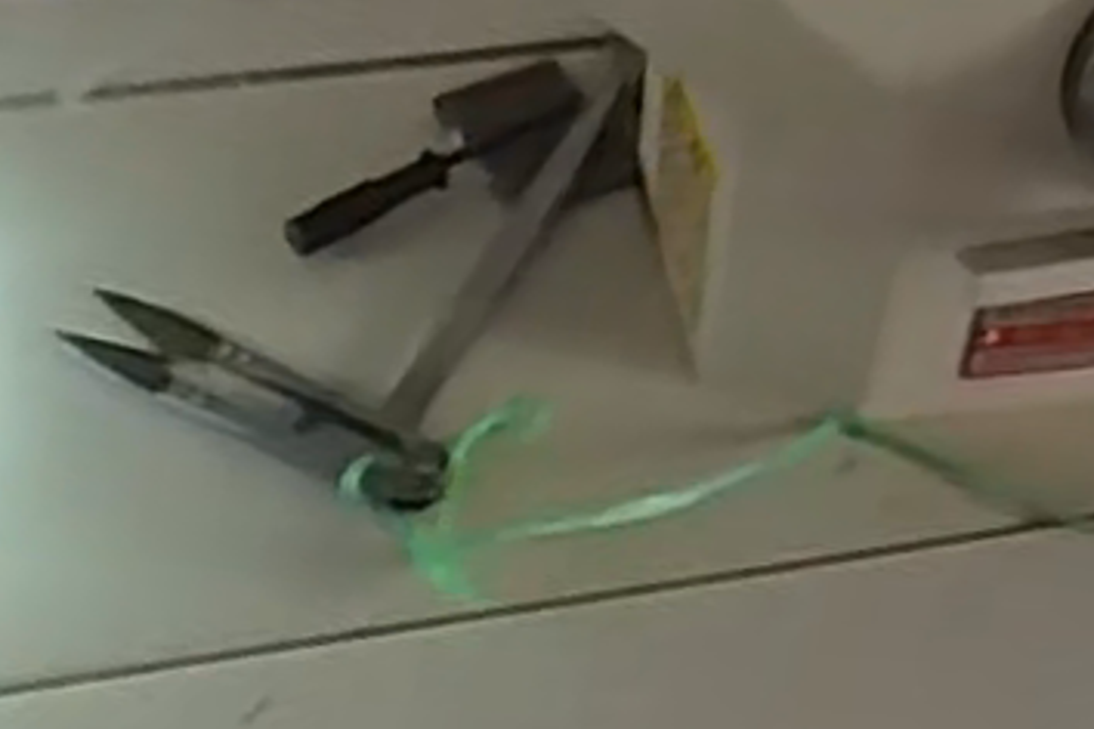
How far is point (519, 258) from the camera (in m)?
0.512
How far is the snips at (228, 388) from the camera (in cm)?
47.8
